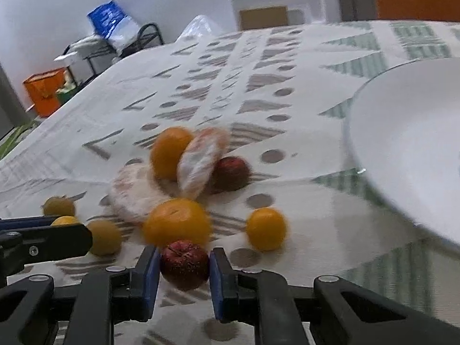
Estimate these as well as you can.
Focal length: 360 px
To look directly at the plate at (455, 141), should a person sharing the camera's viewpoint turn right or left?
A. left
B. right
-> B
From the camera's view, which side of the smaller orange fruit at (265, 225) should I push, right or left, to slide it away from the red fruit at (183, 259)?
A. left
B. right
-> A
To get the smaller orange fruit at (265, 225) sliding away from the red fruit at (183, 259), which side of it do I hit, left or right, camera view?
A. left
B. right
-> A
